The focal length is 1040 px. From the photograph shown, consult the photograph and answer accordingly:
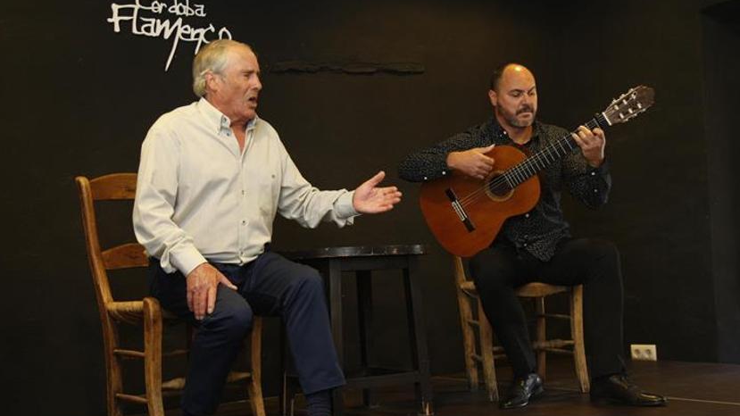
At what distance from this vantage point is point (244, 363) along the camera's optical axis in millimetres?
4542

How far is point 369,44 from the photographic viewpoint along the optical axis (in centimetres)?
509

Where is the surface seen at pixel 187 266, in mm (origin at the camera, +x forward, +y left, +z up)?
(3138, 550, -177)

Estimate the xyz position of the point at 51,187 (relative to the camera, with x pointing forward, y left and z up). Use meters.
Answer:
(4.11, 1.26, 0.08)

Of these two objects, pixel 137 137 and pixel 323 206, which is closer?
pixel 323 206

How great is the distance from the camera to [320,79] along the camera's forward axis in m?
4.91

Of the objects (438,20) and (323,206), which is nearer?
(323,206)

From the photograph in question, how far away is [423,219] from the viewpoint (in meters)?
5.25

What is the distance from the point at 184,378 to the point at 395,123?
1968mm

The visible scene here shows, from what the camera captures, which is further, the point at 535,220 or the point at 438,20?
the point at 438,20

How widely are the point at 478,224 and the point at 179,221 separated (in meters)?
1.27

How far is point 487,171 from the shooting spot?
159 inches

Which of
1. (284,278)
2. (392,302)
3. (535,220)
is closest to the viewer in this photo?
(284,278)

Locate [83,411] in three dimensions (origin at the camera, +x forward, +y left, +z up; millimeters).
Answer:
(4125, 1138, -807)

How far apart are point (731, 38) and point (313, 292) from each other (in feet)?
10.1

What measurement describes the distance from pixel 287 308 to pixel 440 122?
2.26 metres

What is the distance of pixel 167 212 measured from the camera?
10.8ft

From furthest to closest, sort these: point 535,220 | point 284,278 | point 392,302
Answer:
1. point 392,302
2. point 535,220
3. point 284,278

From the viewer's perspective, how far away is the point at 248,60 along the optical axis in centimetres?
354

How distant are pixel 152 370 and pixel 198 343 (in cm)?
31

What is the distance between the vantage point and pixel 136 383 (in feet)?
13.9

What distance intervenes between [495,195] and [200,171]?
1267 millimetres

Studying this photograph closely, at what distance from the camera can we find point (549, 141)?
420 centimetres
